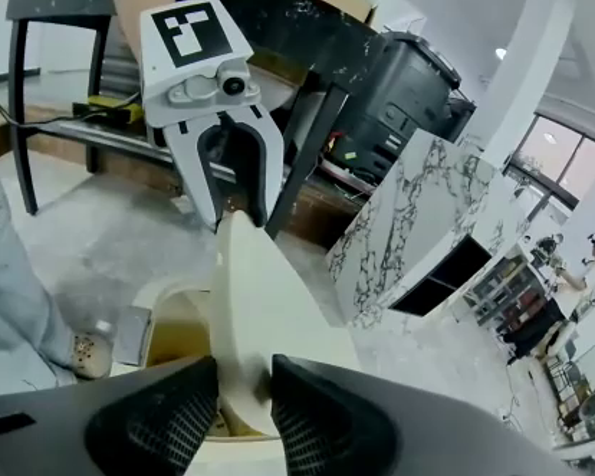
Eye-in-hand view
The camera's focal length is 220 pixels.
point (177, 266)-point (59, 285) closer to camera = point (59, 285)
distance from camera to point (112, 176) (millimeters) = 858
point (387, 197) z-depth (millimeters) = 984
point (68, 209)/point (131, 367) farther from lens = point (68, 209)
